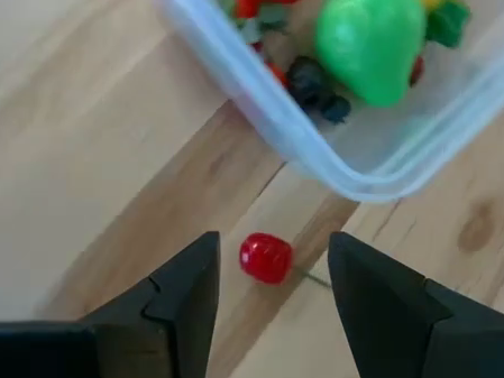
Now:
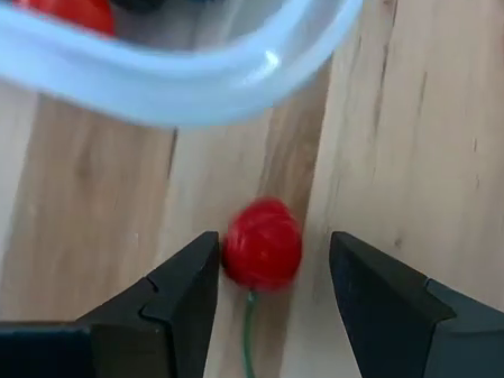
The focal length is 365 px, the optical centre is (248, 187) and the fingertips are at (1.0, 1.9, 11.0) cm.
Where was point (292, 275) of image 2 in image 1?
[279, 282]
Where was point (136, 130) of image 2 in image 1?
[256, 157]
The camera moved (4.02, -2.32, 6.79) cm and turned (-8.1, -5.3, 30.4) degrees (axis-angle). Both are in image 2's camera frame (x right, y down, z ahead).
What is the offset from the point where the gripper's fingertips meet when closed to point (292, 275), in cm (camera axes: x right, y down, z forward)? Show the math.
Same point in image 1: (279, 282)
Lens distortion: small
Corrected for the turn = (279, 282) rotated by (8.1, 5.3, -30.4) degrees = (341, 195)
Shift in y = 195 − 275 = -80 px
Pixels from centre = 195 − 187 = 8 px
Depth = (focal length × move down − pixels from centre × move ahead) ÷ shift = (365 × (-2.32) − 8 × 6.79) ÷ (-80) = (-846.8 − 54.32) ÷ (-80) = -901.12 ÷ (-80) = 11.3 cm
Right of the camera = (x − centre x) × depth ÷ focal length = (292 − 248) × 11.3 ÷ 365 = 1.4 cm
Down from the camera = (y − centre y) × depth ÷ focal length = (275 − 187) × 11.3 ÷ 365 = 2.7 cm
Offset = (right, down, depth) − fingertips = (1.4, 2.7, 11.3) − (1.0, 1.9, 11.0) = (0.4, 0.8, 0.3) cm
Between the fingers? yes
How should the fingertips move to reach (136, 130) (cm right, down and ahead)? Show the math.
Same point in image 1: (256, 157)
Lens distortion: small
Corrected for the turn = (256, 157) rotated by (8.1, 5.3, -30.4) degrees = (259, 97)
Shift in x = 259 − 136 = 123 px
Pixels from centre = 259 − 248 = 11 px
Depth = (focal length × move right − pixels from centre × move ahead) ÷ shift = (365 × 4.02 − 11 × 6.79) ÷ 123 = (1467.3 − 74.69) ÷ 123 = 1392.61 ÷ 123 = 11.3 cm
Right of the camera = (x − centre x) × depth ÷ focal length = (136 − 248) × 11.3 ÷ 365 = -3.5 cm
Down from the camera = (y − centre y) × depth ÷ focal length = (130 − 187) × 11.3 ÷ 365 = -1.8 cm
Offset = (right, down, depth) − fingertips = (-3.5, -1.8, 11.3) − (1.0, 1.9, 11.0) = (-4.5, -3.7, 0.3) cm
Between the fingers? no
